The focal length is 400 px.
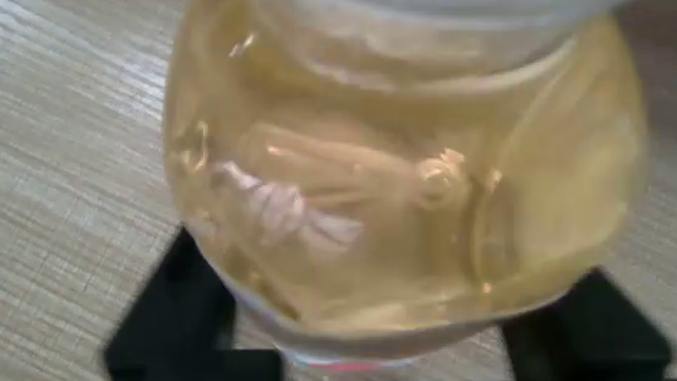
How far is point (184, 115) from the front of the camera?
18.0 cm

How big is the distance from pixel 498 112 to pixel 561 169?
0.039m

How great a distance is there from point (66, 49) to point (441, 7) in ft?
0.618

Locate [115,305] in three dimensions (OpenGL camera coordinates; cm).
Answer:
(-9.6, -5.0, -17.0)

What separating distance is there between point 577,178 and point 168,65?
7.99 inches

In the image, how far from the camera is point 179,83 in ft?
0.607

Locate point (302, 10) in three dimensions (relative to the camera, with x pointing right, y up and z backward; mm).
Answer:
(-17, 88, -193)

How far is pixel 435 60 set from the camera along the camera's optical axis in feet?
0.638

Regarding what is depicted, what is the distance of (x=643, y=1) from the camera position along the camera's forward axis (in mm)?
219

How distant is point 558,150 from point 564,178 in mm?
13

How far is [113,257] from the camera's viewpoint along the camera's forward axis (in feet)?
0.570

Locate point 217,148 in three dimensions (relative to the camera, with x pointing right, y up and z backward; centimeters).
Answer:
(-5.4, 1.9, -17.6)

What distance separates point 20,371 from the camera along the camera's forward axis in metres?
0.162

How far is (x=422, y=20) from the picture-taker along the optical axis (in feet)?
0.644

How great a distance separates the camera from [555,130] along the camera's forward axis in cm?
19.2

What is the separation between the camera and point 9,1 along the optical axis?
19.6 cm

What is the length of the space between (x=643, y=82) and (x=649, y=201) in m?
0.062

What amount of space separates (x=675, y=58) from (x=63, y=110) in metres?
0.311
